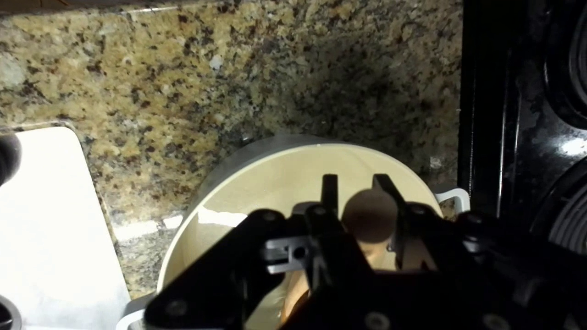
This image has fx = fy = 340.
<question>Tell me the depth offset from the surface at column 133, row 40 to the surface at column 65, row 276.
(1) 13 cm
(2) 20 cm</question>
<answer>(2) 20 cm</answer>
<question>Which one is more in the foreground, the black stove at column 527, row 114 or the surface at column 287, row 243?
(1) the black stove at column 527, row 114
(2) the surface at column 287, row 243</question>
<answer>(2) the surface at column 287, row 243</answer>
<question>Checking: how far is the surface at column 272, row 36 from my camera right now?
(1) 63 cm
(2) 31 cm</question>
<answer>(2) 31 cm</answer>
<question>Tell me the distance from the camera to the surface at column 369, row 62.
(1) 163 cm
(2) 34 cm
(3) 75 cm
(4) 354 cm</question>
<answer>(2) 34 cm</answer>
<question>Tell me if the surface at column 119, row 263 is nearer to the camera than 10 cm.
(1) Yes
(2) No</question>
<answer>(2) No</answer>
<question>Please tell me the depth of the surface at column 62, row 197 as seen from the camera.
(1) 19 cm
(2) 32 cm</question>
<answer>(2) 32 cm</answer>
